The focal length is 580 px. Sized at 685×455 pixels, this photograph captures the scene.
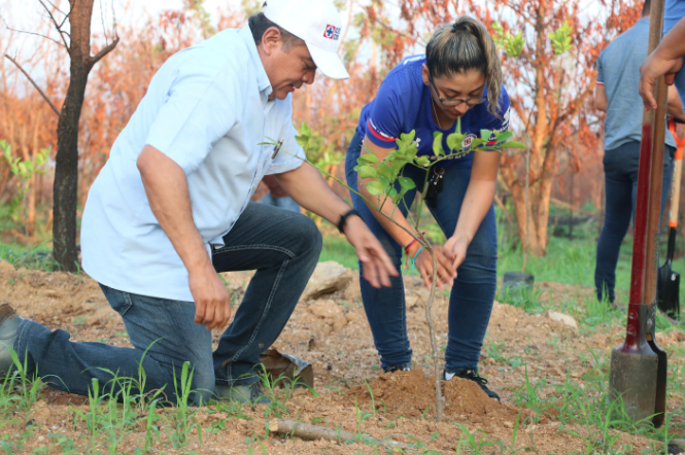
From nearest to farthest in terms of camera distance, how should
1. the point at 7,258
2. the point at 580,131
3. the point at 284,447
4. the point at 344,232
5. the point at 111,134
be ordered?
1. the point at 284,447
2. the point at 344,232
3. the point at 7,258
4. the point at 580,131
5. the point at 111,134

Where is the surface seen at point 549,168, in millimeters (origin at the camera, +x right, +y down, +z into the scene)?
(2513, -719, 7050)

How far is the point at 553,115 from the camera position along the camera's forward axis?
22.5ft

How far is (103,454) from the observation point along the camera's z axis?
146 centimetres

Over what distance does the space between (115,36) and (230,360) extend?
8.89 ft

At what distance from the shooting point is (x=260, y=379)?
2258 mm

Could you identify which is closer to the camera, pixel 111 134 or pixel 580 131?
pixel 580 131

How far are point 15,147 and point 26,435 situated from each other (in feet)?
28.0

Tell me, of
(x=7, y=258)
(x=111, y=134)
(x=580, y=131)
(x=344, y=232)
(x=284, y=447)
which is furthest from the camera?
(x=111, y=134)

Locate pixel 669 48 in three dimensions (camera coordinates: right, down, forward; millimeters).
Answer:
(946, -518, 1680)

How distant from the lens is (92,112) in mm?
9091

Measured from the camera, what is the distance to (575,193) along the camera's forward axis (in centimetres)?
1091

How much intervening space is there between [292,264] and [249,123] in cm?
61

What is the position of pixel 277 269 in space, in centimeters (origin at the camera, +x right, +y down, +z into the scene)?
(-26, 17, 231)

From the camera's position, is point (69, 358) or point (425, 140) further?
point (425, 140)

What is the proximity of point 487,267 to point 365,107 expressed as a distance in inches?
35.8

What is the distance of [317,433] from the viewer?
166 centimetres

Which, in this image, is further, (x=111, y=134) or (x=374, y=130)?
(x=111, y=134)

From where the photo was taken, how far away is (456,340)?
7.69 feet

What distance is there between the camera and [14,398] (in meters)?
1.77

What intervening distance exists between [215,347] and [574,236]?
8.60 meters

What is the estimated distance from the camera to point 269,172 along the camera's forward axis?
236 cm

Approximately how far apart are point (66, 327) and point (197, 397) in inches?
60.3
